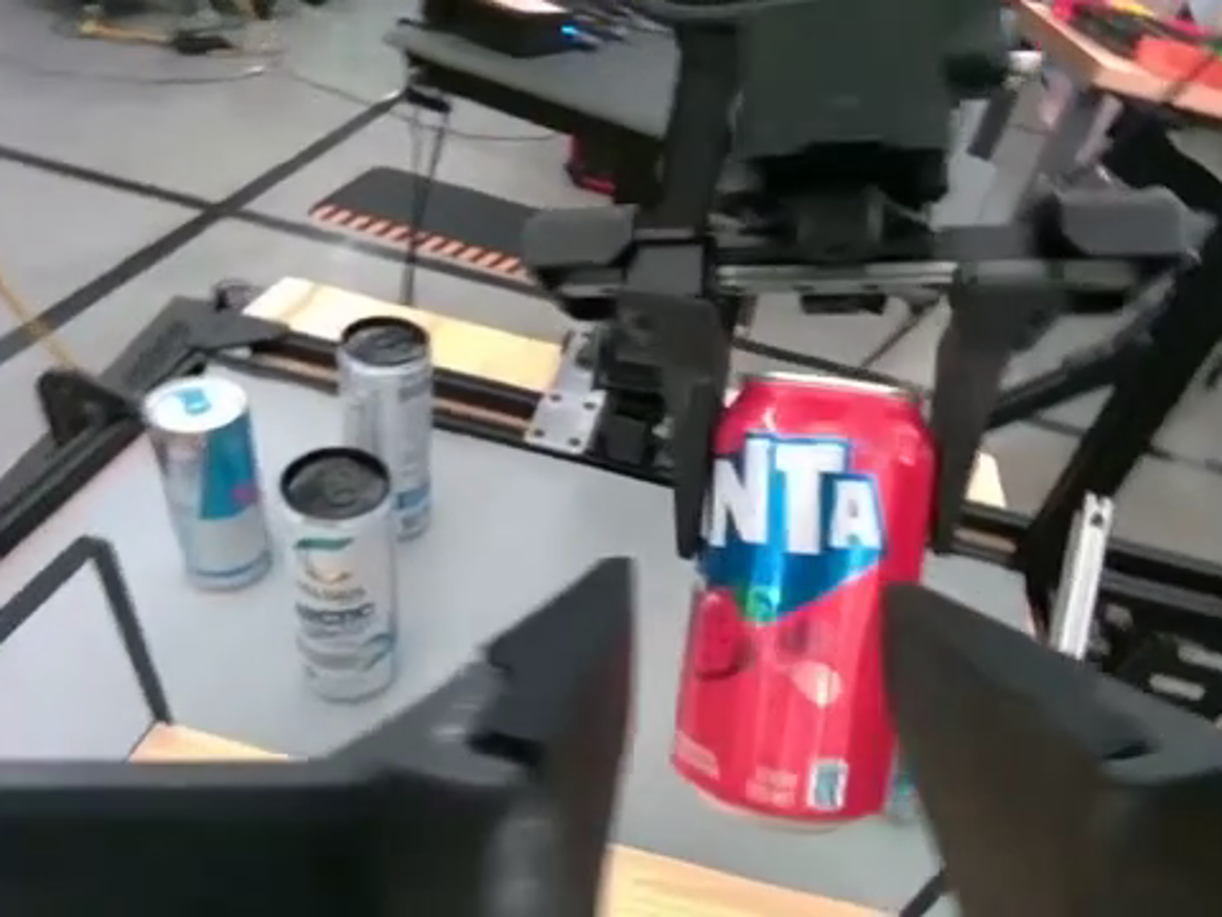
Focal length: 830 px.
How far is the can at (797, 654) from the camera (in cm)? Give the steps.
Actual size ≈ 11.6 cm
Edge pixels: (774, 815), (837, 381)
Size in pixels = sqrt((837 - 774)^2 + (815 - 381)^2) = 439 px
Distance = focal length * actual size / size in pixels = 830 * 11.6 / 439 = 21.9 cm
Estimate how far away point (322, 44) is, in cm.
410.1
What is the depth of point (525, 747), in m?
0.06
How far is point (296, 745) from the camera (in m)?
0.47
